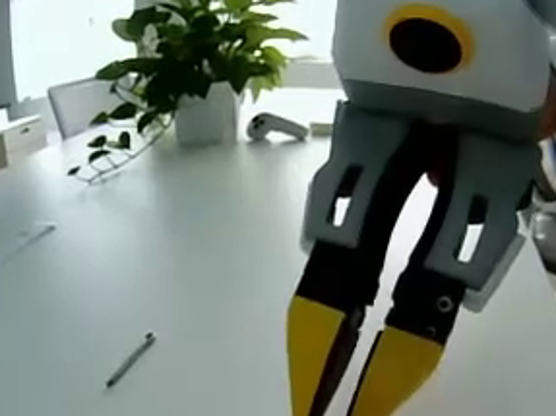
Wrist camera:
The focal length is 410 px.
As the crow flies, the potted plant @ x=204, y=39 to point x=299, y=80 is 175.6 centimetres.
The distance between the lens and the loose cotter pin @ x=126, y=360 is 24.1 centimetres.
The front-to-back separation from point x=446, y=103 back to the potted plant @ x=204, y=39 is 60.8 centimetres.
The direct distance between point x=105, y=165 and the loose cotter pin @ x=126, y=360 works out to 59.7 centimetres.
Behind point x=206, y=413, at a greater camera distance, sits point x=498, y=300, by 8.7 centimetres.
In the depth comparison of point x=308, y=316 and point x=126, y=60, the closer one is point x=308, y=316.
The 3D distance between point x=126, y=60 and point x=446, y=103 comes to 73.0 centimetres.
